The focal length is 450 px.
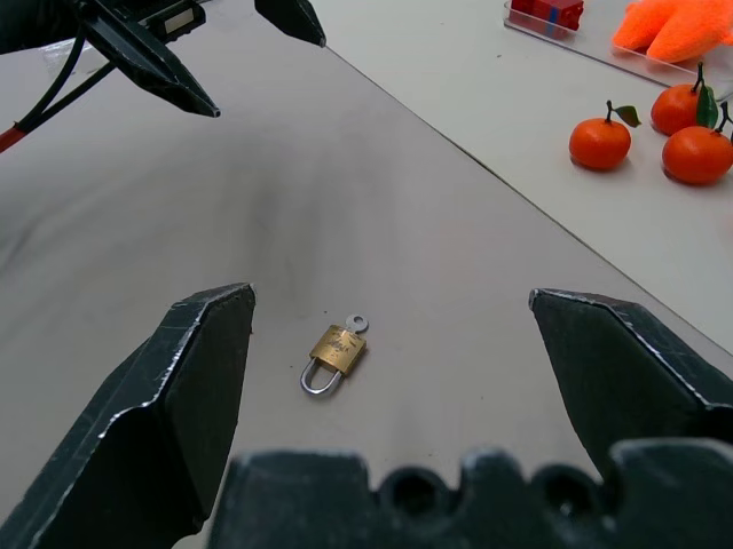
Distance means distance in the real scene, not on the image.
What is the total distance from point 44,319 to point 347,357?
0.194 meters

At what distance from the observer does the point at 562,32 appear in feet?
1.508

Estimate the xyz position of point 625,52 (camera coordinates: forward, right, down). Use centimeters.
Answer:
(42.9, 24.9, -21.0)

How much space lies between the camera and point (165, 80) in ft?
0.636

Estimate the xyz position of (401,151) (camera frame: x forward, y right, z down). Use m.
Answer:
(0.370, 0.031, -0.099)

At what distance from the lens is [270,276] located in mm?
291

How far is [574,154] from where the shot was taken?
0.338 m

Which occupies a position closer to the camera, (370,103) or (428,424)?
(428,424)

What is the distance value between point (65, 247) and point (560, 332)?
342 mm

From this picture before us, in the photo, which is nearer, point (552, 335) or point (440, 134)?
point (552, 335)

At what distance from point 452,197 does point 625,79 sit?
225 mm

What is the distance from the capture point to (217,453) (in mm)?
74

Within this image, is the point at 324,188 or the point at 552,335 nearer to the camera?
the point at 552,335

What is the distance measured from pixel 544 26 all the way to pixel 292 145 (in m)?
0.298

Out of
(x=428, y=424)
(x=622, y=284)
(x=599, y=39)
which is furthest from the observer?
(x=599, y=39)

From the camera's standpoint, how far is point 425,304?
0.880 ft

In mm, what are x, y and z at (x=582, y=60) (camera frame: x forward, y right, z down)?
(441, 213, -208)

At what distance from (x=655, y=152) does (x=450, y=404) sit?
0.262m

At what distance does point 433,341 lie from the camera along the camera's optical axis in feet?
0.825

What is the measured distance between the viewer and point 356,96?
0.432 meters

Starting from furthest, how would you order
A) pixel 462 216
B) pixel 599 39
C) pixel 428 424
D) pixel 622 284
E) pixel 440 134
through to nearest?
pixel 599 39 > pixel 440 134 > pixel 462 216 > pixel 622 284 > pixel 428 424

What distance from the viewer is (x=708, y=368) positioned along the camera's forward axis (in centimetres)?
6.3

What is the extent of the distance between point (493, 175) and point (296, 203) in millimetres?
148
